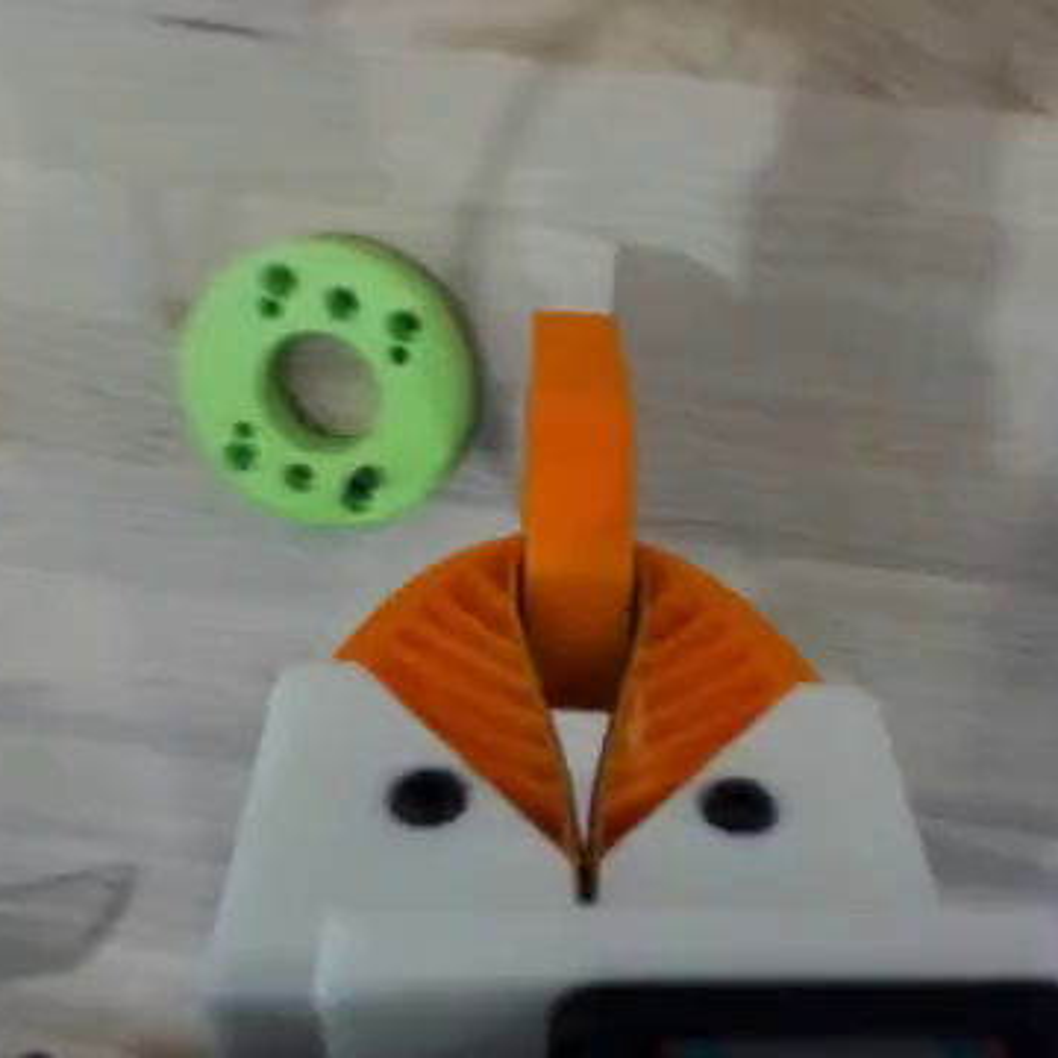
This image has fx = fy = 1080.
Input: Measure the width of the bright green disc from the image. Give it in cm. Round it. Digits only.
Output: 9
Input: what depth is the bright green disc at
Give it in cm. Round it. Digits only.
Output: 31
